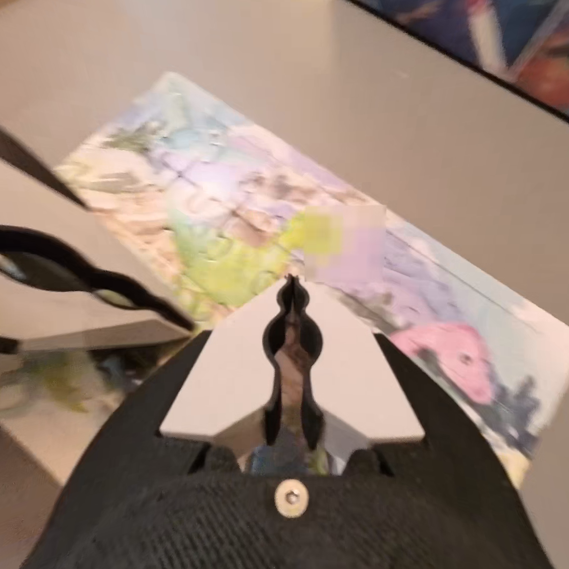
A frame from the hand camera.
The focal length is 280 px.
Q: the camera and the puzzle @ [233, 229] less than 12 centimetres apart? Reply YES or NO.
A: NO
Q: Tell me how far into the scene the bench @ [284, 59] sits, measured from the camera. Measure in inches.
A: around 8.4 inches
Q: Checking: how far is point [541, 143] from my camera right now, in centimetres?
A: around 19.1 centimetres
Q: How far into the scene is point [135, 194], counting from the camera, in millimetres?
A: around 176 millimetres
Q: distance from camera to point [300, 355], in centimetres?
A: around 14.5 centimetres
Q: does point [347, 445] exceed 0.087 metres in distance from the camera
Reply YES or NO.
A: NO
